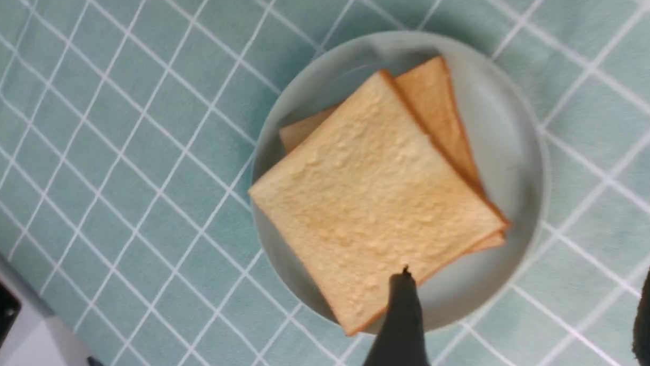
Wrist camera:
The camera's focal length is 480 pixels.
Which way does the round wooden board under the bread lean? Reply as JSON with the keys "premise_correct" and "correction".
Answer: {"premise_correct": false, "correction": "The bread is on a round plate, not a wooden board."}
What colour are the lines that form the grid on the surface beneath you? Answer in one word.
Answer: White
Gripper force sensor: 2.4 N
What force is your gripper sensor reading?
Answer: My gripper force sensor reads 2.4 N.
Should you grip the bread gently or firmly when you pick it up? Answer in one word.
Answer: Gently
Work out how far the toast at [373, 205] is from the spot at pixel [347, 9].
Answer: Roughly 134 millimetres
